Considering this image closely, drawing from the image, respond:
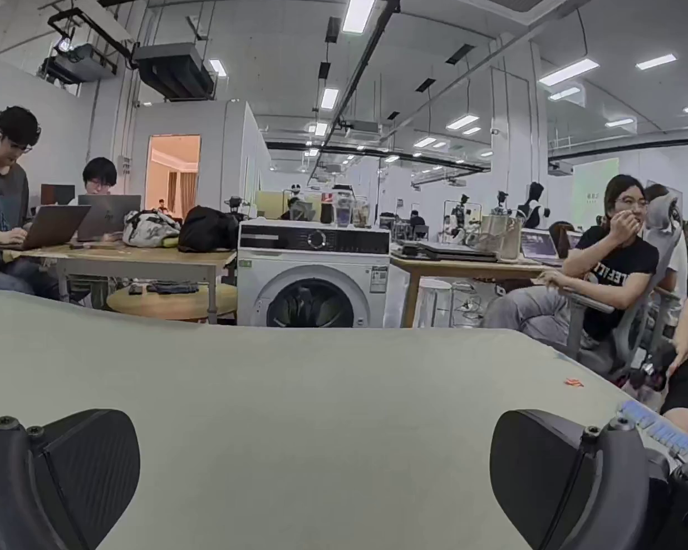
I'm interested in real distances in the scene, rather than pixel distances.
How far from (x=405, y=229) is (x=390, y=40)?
4.564 metres

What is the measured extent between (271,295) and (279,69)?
8.091 meters

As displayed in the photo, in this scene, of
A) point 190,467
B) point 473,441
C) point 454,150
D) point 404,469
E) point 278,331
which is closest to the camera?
point 190,467

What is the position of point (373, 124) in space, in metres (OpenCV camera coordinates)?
(0.863, -4.026, 7.895)

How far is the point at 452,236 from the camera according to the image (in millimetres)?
6603

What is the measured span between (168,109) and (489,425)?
6.804m

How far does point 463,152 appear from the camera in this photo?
7.770 m

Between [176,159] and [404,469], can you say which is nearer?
[404,469]

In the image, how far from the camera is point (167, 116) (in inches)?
198.18

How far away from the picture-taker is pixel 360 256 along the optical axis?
120.0 centimetres

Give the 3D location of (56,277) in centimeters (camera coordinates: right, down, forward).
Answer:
(-132.2, 2.9, 105.6)

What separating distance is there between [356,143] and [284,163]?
2104mm

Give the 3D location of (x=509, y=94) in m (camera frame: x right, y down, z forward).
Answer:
(3.546, -3.675, 5.343)

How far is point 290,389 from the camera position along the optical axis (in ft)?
1.857

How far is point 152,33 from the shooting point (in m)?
4.100

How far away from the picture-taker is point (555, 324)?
1.152 metres

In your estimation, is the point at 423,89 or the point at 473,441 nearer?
the point at 473,441

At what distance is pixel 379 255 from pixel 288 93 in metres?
8.057

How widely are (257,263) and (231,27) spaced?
698.3cm

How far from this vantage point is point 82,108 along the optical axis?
12.912 feet

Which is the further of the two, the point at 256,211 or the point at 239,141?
the point at 256,211

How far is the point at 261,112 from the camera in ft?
24.557

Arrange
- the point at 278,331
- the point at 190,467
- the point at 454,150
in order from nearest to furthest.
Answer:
the point at 190,467 < the point at 278,331 < the point at 454,150
